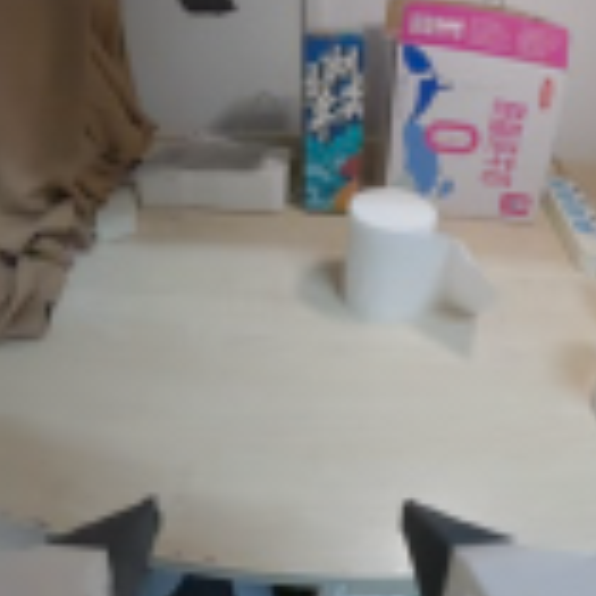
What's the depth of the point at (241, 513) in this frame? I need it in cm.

32.4 cm

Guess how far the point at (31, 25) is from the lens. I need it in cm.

36.6 cm

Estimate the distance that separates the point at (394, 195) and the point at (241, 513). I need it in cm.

31.6 cm

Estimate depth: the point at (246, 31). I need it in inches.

26.0 in

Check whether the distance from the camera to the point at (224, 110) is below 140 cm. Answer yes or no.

yes

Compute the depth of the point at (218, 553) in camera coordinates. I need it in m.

0.299 m

